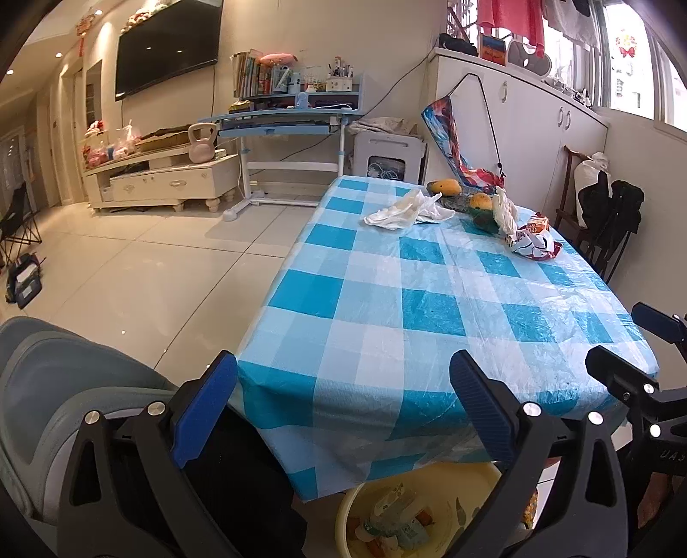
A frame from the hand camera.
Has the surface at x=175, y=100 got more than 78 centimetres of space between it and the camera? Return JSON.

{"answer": true}

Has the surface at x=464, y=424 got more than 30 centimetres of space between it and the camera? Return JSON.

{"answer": false}

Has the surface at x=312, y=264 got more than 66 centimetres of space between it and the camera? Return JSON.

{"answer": false}

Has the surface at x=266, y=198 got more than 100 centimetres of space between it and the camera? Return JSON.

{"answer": true}

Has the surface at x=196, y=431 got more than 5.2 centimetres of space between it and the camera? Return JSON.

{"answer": true}

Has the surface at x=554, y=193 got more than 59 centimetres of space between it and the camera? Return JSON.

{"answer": true}

